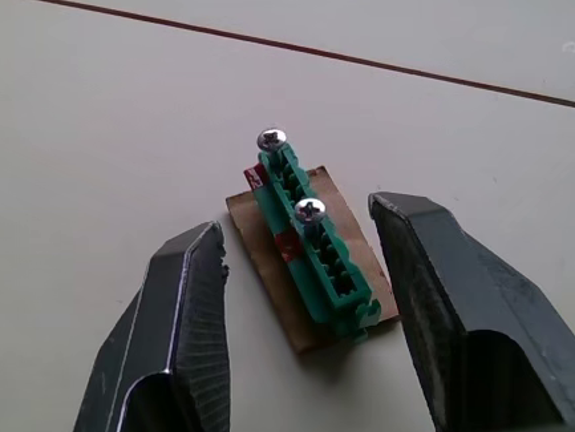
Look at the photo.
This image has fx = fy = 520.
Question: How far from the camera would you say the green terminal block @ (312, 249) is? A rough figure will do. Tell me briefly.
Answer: About 101 millimeters from the camera.

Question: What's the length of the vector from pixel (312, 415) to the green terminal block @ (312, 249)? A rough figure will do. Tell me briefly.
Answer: Just about 31 millimeters.

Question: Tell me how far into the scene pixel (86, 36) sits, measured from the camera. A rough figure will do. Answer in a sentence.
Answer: I'd say 152 millimeters.

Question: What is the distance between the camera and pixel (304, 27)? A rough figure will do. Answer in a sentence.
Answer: I'd estimate 159 millimeters.

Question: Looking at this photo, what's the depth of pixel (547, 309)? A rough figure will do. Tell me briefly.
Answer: Looks like 66 millimeters.

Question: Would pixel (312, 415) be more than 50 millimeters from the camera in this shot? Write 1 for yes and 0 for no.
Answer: 1

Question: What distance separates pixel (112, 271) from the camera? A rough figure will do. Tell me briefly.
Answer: Maybe 112 millimeters.

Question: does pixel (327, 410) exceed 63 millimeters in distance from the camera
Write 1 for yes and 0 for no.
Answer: 1

